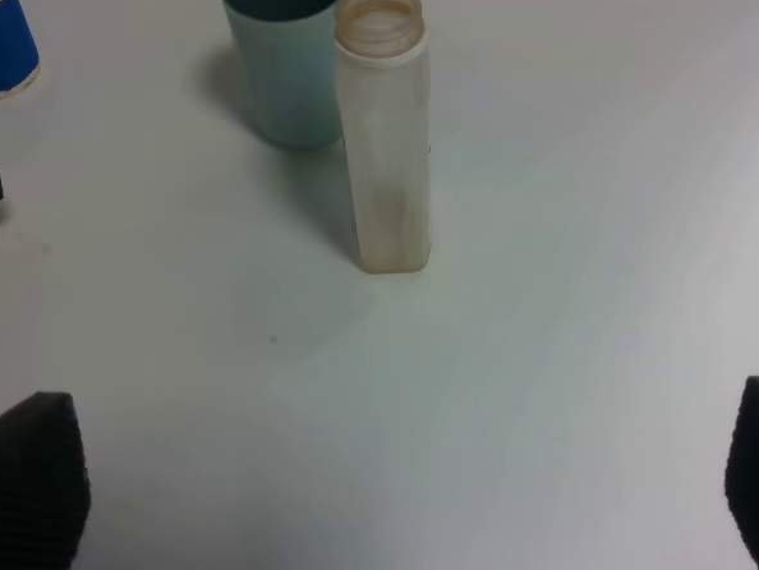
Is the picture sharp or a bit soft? A bit soft
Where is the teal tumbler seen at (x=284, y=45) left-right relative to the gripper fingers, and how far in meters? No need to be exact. left by 0.05 m
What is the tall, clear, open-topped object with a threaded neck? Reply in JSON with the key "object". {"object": "bottle"}
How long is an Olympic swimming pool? An Olympic swimming pool is 50 metres long.
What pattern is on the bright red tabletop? The tabletop is plain and whitish, not red.
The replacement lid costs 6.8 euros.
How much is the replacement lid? The replacement lid costs 6.8 euros.
